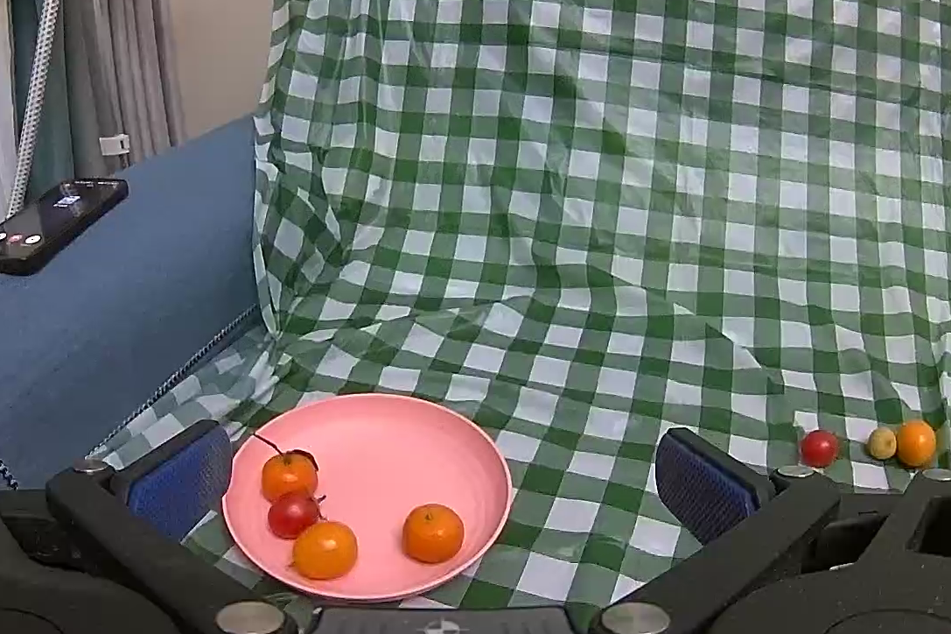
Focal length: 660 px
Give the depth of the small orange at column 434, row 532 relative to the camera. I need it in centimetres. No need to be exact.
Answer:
38 cm
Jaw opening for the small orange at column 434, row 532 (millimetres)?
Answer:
38 mm
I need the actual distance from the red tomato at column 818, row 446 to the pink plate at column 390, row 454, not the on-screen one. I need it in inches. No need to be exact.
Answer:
13 in
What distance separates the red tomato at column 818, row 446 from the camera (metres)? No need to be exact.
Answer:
0.45 m
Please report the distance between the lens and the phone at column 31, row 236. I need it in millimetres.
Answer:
432 mm
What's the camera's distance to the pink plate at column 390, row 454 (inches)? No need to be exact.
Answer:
19 in
